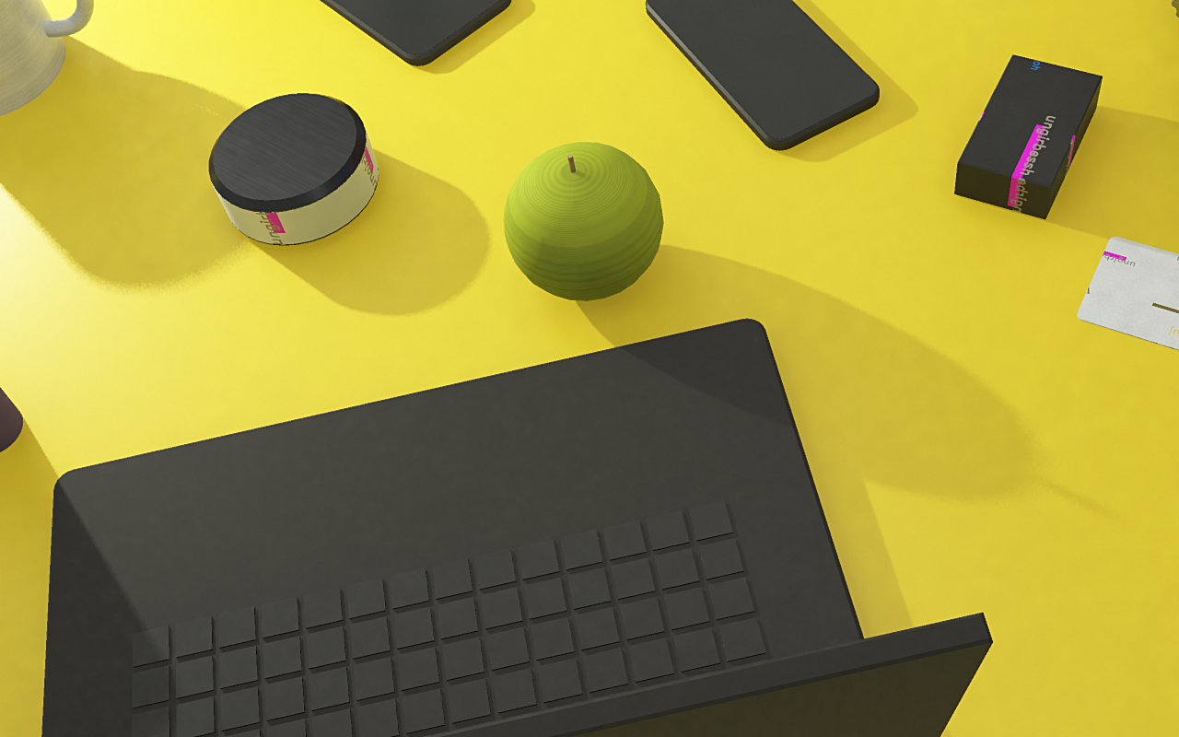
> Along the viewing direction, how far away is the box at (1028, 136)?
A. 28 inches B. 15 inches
A.
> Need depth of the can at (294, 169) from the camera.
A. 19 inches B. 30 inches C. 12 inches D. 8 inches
B.
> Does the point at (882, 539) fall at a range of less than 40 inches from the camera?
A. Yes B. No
A.
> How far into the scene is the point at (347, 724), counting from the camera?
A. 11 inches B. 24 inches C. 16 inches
B.
